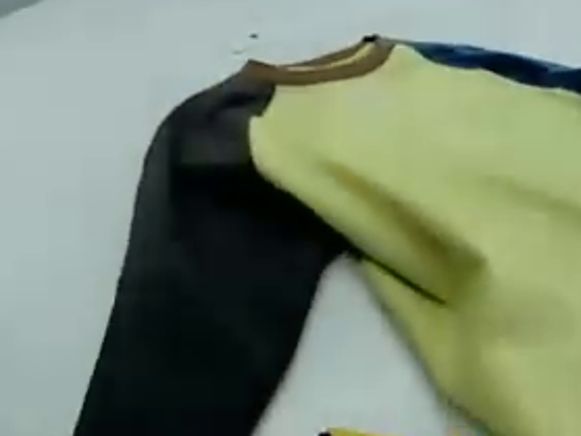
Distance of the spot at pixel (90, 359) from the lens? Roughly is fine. 17 centimetres
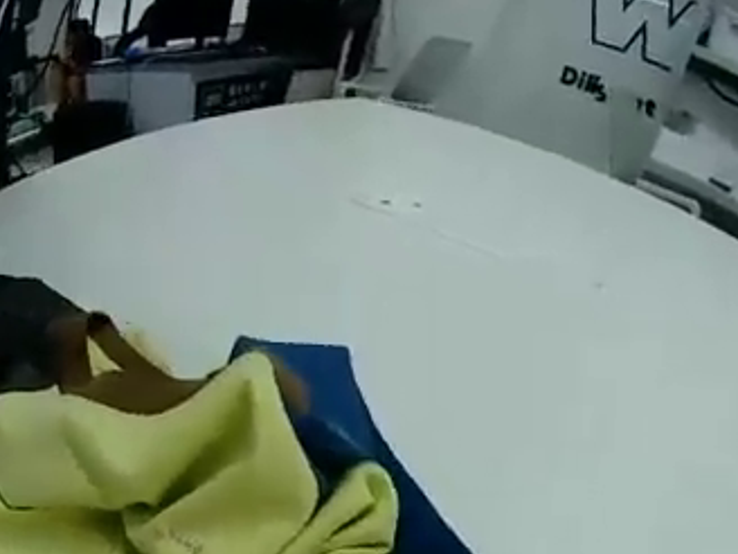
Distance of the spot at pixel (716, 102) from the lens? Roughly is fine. 186 centimetres
